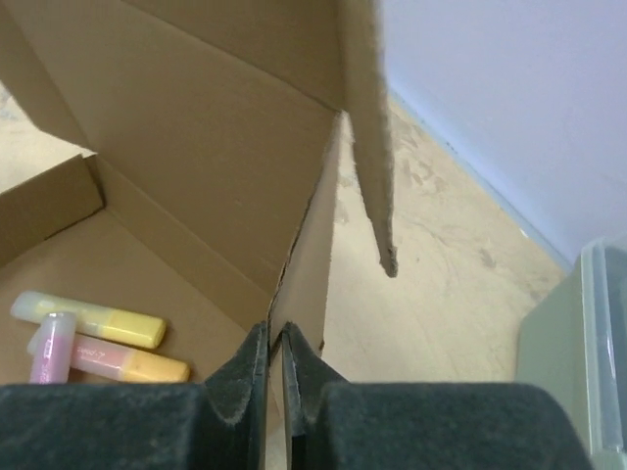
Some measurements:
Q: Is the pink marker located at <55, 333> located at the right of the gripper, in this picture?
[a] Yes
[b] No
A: [b]
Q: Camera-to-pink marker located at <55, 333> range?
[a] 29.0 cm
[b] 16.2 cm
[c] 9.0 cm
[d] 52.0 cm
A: [a]
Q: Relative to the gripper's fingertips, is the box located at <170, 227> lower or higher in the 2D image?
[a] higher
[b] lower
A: [a]
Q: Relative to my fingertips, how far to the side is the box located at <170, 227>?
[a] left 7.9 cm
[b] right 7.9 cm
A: [a]
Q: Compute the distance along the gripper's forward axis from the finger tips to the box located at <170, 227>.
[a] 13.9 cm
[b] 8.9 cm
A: [a]
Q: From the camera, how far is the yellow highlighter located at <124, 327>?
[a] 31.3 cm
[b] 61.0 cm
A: [a]
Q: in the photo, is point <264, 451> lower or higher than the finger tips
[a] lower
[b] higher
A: [a]
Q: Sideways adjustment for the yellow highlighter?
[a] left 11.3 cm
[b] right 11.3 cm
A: [a]
